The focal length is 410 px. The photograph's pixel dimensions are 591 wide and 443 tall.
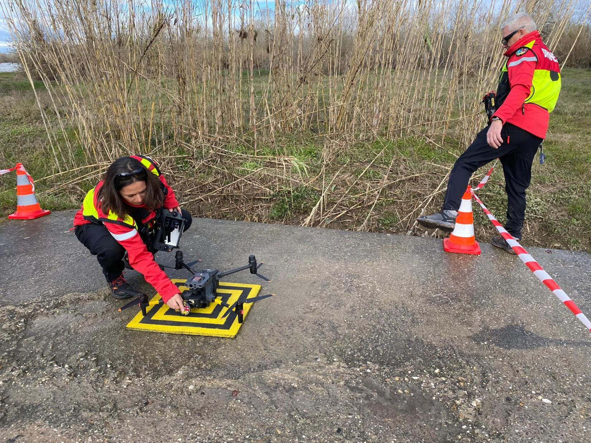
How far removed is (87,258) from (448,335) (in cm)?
287

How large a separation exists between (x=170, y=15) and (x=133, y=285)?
3921 millimetres

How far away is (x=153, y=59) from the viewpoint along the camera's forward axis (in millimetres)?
5742

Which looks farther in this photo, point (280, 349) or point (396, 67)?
point (396, 67)

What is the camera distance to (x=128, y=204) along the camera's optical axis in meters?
2.67

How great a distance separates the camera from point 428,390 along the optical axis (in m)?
2.07

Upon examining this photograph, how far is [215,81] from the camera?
621cm

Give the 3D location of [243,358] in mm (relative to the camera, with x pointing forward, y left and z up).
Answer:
(2283, 287, -753)

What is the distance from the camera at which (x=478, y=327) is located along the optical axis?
2.58 metres

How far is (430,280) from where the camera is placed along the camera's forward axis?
3.17 metres

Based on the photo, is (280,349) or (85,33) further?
(85,33)

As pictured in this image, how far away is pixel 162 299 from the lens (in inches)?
110

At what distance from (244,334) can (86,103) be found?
15.2ft

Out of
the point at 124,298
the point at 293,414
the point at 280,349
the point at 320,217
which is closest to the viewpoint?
the point at 293,414

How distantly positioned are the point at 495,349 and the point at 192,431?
5.60 feet

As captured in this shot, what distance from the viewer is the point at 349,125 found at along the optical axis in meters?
6.84

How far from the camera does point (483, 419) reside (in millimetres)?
1922

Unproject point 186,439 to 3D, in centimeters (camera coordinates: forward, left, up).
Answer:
(180, 47, -95)

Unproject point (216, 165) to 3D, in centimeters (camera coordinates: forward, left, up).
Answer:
(572, 110, 77)

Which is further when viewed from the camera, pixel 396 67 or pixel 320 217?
pixel 396 67

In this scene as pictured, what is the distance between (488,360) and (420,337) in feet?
1.24

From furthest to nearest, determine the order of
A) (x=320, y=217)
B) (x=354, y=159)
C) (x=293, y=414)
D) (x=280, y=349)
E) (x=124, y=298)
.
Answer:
(x=354, y=159) > (x=320, y=217) > (x=124, y=298) > (x=280, y=349) > (x=293, y=414)

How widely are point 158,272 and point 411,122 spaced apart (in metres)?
5.43
